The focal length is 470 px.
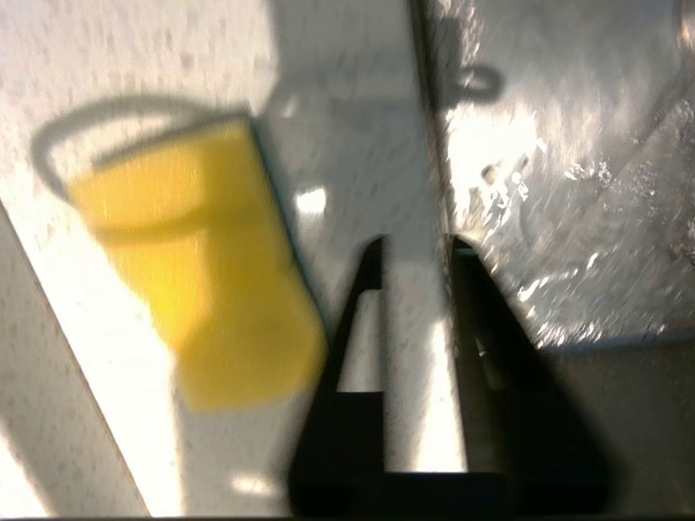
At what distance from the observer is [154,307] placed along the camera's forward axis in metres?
0.184

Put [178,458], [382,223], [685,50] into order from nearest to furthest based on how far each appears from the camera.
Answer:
[382,223], [178,458], [685,50]

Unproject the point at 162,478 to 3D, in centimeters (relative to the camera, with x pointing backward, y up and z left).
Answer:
(-22.6, -10.4, 8.7)

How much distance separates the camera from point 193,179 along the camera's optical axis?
0.551 feet

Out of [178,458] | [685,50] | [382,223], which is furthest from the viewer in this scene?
[685,50]

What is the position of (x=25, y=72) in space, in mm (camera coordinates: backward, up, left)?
(-165, 63, 108)

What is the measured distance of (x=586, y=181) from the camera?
0.384m

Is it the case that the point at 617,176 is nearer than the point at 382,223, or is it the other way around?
the point at 382,223

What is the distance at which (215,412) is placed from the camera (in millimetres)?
209

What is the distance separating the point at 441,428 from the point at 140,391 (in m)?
0.131

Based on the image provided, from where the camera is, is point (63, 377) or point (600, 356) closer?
point (63, 377)

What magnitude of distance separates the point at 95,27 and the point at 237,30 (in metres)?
0.046

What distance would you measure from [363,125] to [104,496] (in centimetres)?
19.9

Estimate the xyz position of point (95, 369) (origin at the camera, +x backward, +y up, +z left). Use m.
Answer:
(-0.206, -0.047, 0.107)

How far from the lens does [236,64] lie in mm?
159

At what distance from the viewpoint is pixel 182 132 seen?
0.167m

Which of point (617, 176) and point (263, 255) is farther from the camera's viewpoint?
point (617, 176)

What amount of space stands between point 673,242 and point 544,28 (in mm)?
207

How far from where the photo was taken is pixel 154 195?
0.560 ft

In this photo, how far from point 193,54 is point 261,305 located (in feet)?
0.291

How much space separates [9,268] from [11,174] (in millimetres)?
36

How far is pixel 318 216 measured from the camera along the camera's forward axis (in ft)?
0.563

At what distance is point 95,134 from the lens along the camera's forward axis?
17.0cm
